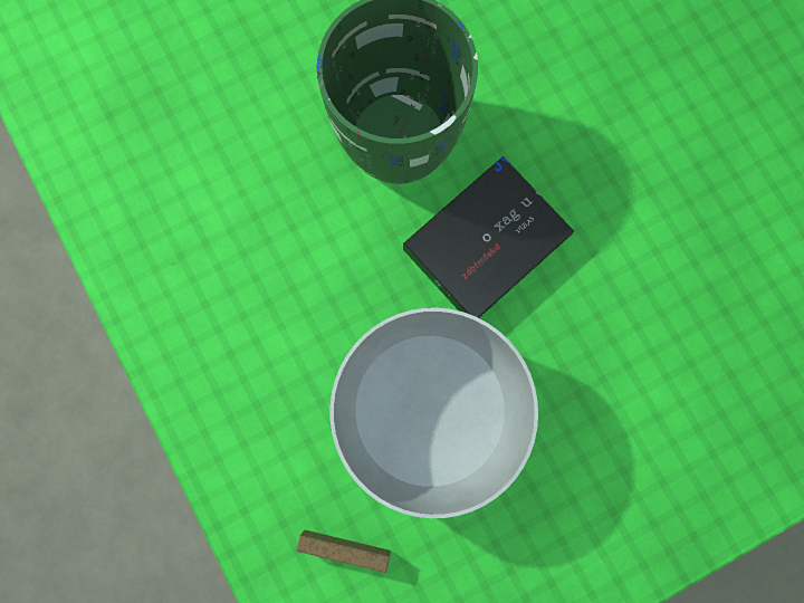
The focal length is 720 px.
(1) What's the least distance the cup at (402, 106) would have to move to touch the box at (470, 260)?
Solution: ~21 mm
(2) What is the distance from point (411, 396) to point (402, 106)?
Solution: ~186 mm
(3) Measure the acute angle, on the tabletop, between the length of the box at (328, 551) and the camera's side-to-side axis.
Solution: ~13 degrees
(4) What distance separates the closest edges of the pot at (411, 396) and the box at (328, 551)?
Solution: ~35 mm
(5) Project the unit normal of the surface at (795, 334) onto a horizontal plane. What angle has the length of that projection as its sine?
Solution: ~0 degrees
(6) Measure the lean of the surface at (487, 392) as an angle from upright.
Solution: ~90 degrees
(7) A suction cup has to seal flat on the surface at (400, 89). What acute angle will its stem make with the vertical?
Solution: ~73 degrees
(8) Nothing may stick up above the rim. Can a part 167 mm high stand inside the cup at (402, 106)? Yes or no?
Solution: no
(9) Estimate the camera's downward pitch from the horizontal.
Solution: ~82 degrees
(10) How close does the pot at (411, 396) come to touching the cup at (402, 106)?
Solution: ~79 mm
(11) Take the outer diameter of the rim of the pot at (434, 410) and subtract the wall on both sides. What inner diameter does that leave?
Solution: ~105 mm
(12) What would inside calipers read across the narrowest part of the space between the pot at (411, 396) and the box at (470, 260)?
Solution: ~8 mm
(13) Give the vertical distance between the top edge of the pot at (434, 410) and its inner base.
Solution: ~57 mm
